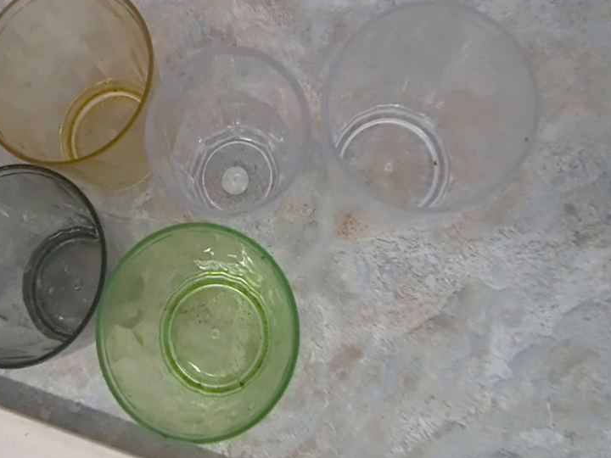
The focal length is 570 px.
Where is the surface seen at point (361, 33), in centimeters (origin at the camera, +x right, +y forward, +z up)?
(2.4, 30.6, 9.2)

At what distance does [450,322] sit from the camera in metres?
0.284

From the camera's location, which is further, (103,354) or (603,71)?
(603,71)

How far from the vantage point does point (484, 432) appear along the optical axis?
0.275m

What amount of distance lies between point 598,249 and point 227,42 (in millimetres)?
201

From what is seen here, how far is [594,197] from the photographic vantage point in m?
0.297

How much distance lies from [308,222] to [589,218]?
12.8cm

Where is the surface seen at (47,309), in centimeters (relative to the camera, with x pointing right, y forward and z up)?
(-13.1, 26.9, -3.9)

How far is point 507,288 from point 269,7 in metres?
0.177

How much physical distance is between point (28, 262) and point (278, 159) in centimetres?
13.6

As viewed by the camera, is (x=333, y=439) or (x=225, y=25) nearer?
(x=333, y=439)

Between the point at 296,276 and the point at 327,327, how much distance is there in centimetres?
2.7

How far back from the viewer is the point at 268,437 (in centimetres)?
26.9

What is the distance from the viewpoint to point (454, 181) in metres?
0.295

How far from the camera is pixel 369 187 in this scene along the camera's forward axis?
0.950ft

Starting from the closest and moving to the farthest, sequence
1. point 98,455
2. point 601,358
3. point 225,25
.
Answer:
point 98,455
point 601,358
point 225,25

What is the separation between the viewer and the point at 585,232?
29.4cm

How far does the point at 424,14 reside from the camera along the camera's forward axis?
1.013ft

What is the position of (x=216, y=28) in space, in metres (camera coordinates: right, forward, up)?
(-0.050, 0.305, 0.099)

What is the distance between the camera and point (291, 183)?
0.959 ft

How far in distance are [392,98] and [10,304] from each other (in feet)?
0.688

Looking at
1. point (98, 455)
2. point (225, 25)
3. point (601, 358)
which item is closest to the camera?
point (98, 455)

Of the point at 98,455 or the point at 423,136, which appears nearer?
the point at 98,455
